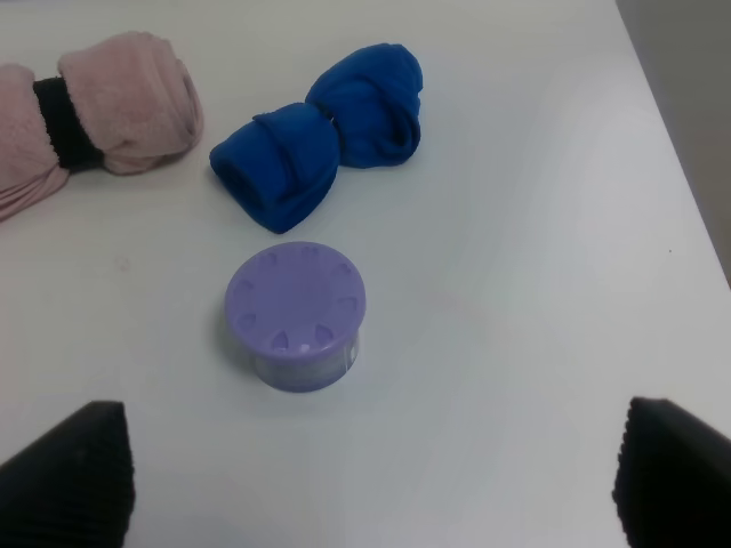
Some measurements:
Depth ordering question: the spot at (95, 185) in front of the purple container near (296, 314) relative to the camera?
Answer: No
Depth ordering question: the spot at (207, 393) in front of the blue cloth near (326, 154) relative to the camera?
Answer: Yes
Give me the depth of the spot at (109, 184). A rough figure will do.
Answer: Approximately 51 centimetres
What's the camera's distance to the spot at (213, 271)? A rough figure will do.
Answer: Approximately 46 centimetres
Tell me how far it is between the purple container near (296, 314) and the blue cloth near (326, 154). A rough figure will do.
Answer: Approximately 15 centimetres
Checking: how far is the spot at (411, 62) from my camera right now? A rough figure will do.
Answer: Approximately 52 centimetres
Distance of the spot at (122, 131) from camera < 21 centimetres?
Answer: No
Depth estimate for the spot at (264, 155), please. A rough figure will do.
Answer: Approximately 46 centimetres
